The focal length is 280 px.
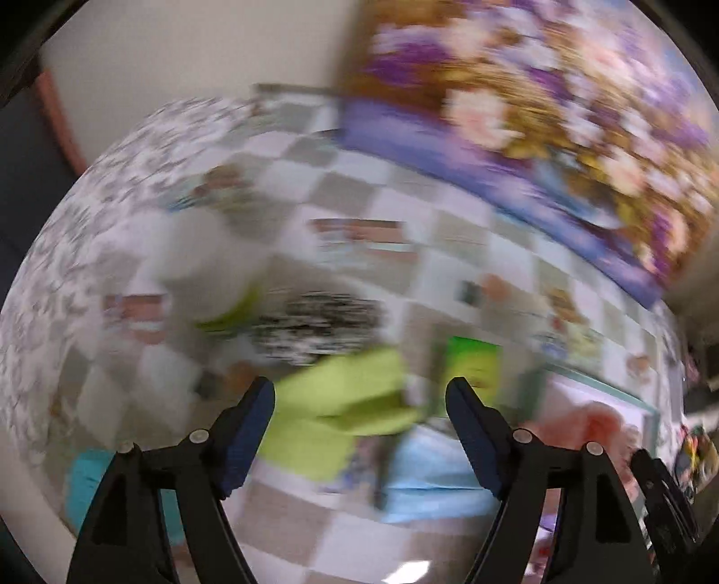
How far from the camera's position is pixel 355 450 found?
0.614 feet

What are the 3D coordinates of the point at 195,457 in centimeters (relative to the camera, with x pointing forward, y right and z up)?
(6.1, -4.7, -4.3)

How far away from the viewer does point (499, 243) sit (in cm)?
28.2

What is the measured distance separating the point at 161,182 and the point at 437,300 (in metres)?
0.37

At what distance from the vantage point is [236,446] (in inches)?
2.84

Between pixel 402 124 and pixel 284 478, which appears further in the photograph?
pixel 402 124

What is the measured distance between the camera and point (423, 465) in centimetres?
16.5

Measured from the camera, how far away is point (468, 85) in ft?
0.69

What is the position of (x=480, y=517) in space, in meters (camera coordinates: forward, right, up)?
(0.169, 0.106, -0.181)

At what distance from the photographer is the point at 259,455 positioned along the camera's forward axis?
0.581 ft

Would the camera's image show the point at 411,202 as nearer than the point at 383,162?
Yes

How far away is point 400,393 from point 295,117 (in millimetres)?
394

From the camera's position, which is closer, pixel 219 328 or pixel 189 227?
pixel 219 328

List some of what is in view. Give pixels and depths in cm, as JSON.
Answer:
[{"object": "lime-green cloth", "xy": [341, 404], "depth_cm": 19.3}, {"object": "table", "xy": [395, 197], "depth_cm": 28.8}, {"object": "light blue cloth", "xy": [431, 471], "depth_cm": 16.4}]

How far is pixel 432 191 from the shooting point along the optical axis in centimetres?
30.1

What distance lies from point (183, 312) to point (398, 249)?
21.1 cm

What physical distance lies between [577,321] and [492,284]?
0.435ft

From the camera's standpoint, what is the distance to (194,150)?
0.30m
